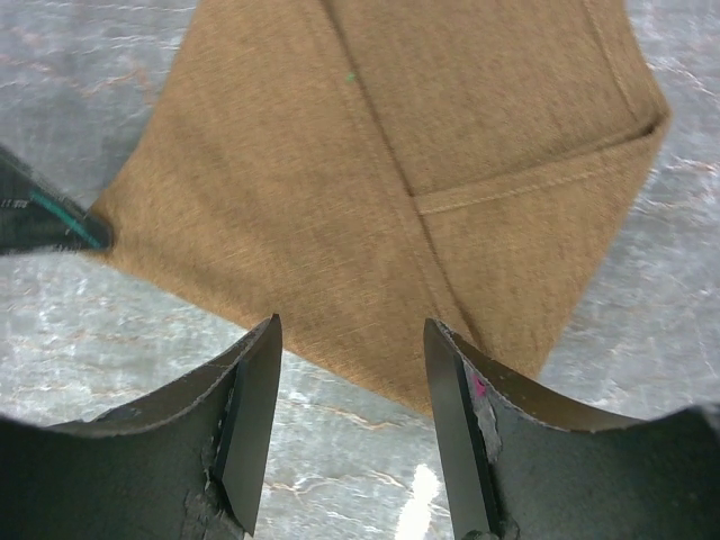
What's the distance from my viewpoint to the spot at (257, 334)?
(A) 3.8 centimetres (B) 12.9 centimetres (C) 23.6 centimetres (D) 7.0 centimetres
B
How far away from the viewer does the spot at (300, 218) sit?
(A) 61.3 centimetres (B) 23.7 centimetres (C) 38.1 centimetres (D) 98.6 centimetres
B
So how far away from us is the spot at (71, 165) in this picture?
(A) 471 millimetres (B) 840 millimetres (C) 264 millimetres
C
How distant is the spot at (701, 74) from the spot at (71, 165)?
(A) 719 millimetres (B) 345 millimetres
B
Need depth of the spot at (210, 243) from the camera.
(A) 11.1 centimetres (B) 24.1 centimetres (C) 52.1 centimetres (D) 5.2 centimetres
B
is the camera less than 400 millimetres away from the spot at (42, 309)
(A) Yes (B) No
A
